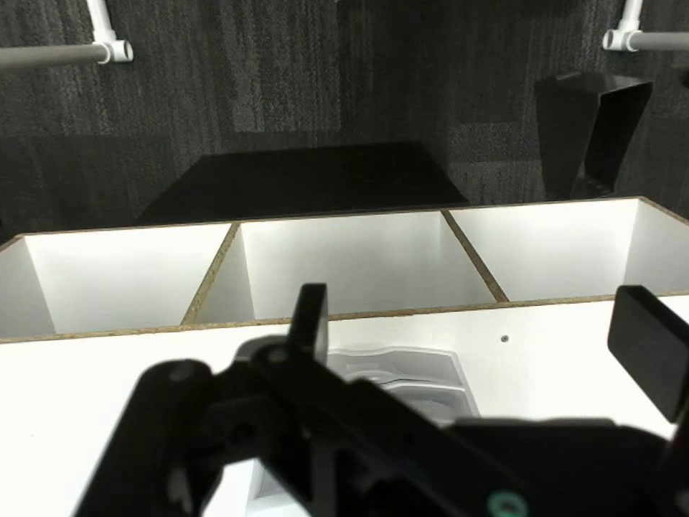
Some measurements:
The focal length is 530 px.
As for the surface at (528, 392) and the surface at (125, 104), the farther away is the surface at (125, 104).
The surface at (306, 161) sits 109.7 cm from the camera.
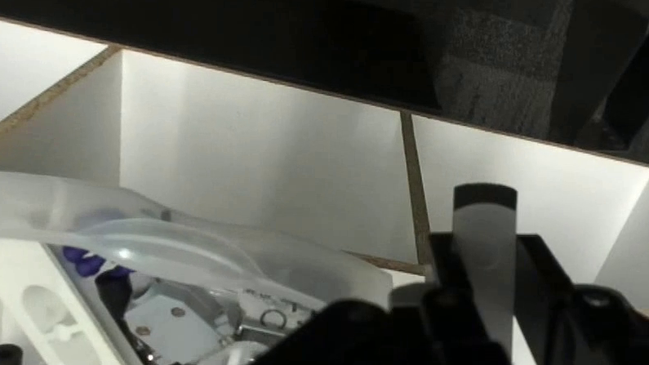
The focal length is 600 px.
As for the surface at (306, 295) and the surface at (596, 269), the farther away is the surface at (596, 269).
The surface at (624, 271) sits 65.6 cm from the camera.
